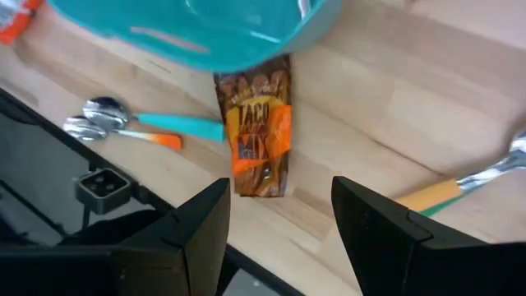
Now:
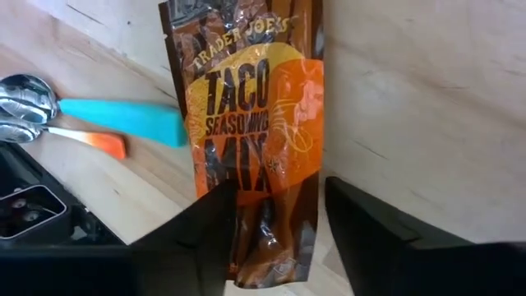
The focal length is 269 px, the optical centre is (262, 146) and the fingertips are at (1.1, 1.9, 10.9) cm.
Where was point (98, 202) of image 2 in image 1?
[150, 178]
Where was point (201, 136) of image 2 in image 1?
[236, 135]
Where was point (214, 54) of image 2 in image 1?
[242, 97]
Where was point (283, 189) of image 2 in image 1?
[274, 157]
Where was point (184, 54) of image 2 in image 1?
[225, 95]
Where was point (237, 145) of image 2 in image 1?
[253, 139]
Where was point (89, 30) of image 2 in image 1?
[162, 76]
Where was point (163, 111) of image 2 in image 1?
[212, 123]
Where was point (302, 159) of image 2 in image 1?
[282, 145]
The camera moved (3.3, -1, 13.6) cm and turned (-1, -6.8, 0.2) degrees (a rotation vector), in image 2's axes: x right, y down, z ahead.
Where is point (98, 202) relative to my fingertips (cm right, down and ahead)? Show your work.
Same point in image 1: (150, 178)
Lens distortion: small
Without the rotation = (150, 178) rotated by (1, 6.8, -0.2) degrees = (186, 172)
Shift in x = 186 - 98 = 88 px
Pixels from centre = 186 - 262 = -76 px
Depth = (focal length · move right - pixels from centre · move ahead) / shift = (269 · 3.3 - (-76) · 13.6) / 88 = (887.7 - (-1033.6)) / 88 = 1921.3 / 88 = 21.8 cm
Right of the camera = (x - centre x) · depth / focal length = (98 - 262) · 21.8 / 269 = -13.3 cm
Down from the camera = (y - centre y) · depth / focal length = (202 - 146) · 21.8 / 269 = 4.5 cm
From the fingertips = (right, down, depth) - fingertips = (-13.3, 4.5, 21.8) - (1.1, 1.9, 10.9) = (-14.4, 2.6, 10.9) cm
Would closing now pinch that exact spot? no
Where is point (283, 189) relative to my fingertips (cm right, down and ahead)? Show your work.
Same point in image 1: (274, 157)
Lens distortion: small
Without the rotation = (274, 157) rotated by (1, 6.8, -0.2) degrees = (306, 152)
Shift in y = 152 - 189 = -37 px
Pixels from centre = 152 - 146 = 6 px
Depth = (focal length · move down - pixels from centre · move ahead) / shift = (269 · (-1) - 6 · 13.6) / (-37) = (-269 - 81.6) / (-37) = -350.6 / (-37) = 9.5 cm
Right of the camera = (x - centre x) · depth / focal length = (283 - 262) · 9.5 / 269 = 0.7 cm
Down from the camera = (y - centre y) · depth / focal length = (189 - 146) · 9.5 / 269 = 1.5 cm
From the fingertips = (right, down, depth) - fingertips = (0.7, 1.5, 9.5) - (1.1, 1.9, 10.9) = (-0.4, -0.4, -1.4) cm
Would closing now pinch that exact spot? yes
